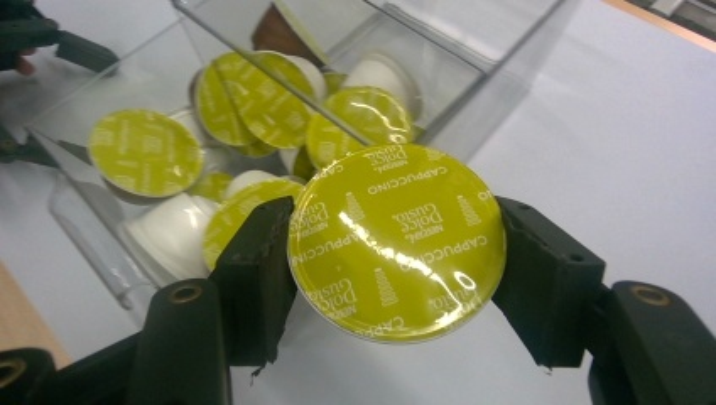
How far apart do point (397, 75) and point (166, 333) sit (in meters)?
0.181

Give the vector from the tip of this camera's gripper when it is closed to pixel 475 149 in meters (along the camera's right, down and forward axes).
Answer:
(0.081, -0.049, 0.164)

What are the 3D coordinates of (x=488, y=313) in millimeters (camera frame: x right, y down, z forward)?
(82, 68, 227)

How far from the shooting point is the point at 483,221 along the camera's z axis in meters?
0.086

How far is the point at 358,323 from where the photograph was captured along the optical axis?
0.078 meters

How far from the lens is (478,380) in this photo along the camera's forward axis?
0.692ft

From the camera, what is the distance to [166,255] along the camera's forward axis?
0.158 metres

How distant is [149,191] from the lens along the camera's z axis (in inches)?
7.02

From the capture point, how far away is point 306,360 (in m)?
0.217

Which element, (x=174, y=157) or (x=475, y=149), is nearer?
(x=174, y=157)

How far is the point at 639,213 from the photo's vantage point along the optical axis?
0.831 feet

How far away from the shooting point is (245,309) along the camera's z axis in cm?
6.9

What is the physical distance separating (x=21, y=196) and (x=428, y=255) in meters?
0.321

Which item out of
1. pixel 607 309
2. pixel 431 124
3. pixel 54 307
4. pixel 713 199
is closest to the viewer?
pixel 607 309

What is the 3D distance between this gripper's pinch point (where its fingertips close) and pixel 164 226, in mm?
106

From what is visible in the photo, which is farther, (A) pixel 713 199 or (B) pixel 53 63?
(B) pixel 53 63

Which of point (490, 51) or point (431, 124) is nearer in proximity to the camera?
point (431, 124)

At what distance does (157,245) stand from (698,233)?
0.330 meters

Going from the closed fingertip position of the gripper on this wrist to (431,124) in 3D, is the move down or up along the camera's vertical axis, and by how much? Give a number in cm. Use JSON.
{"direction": "up", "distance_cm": 4.1}

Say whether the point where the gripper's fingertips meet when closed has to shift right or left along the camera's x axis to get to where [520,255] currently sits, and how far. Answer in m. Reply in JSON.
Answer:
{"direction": "right", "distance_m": 0.027}

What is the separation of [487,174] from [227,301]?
236mm

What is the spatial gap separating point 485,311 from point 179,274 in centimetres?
17.5

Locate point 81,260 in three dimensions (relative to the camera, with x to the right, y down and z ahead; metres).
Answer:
(-0.186, 0.039, 0.246)

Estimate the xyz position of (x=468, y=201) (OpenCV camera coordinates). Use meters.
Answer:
(0.027, 0.000, 0.088)

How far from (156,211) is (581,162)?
0.922 ft

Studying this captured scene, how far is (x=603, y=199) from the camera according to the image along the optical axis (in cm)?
25.8

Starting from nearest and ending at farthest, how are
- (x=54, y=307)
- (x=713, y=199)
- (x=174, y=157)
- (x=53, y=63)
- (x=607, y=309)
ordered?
(x=607, y=309) < (x=174, y=157) < (x=54, y=307) < (x=713, y=199) < (x=53, y=63)
